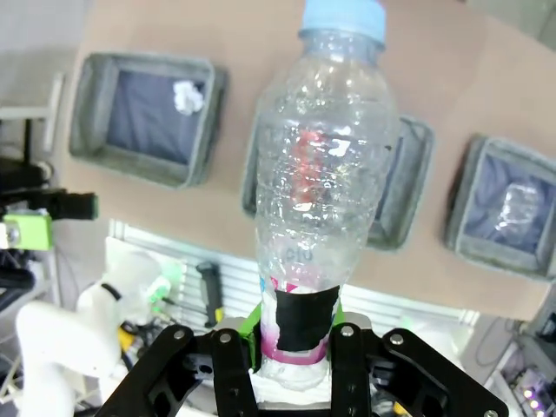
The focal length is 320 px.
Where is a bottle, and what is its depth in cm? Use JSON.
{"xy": [327, 122], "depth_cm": 8.2}
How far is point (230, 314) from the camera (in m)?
0.824
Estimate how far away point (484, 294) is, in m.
0.571
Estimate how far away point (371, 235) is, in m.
0.565
